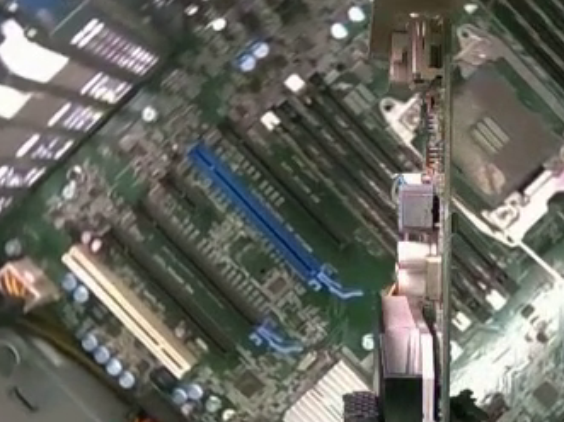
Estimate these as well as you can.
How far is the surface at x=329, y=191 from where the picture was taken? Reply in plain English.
Looking through the camera, the surface at x=329, y=191 is about 13.8 inches away.

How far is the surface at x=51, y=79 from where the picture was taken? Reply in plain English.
Looking through the camera, the surface at x=51, y=79 is about 11.3 inches away.

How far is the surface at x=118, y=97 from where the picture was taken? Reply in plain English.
Looking through the camera, the surface at x=118, y=97 is about 14.0 inches away.

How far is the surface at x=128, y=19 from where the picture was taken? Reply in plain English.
Looking through the camera, the surface at x=128, y=19 is about 11.5 inches away.

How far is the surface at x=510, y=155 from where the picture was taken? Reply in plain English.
Looking through the camera, the surface at x=510, y=155 is about 13.3 inches away.

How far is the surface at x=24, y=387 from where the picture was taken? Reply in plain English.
Looking through the camera, the surface at x=24, y=387 is about 12.7 inches away.

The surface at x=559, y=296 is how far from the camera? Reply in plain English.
The image puts the surface at x=559, y=296 at a depth of 13.3 inches.

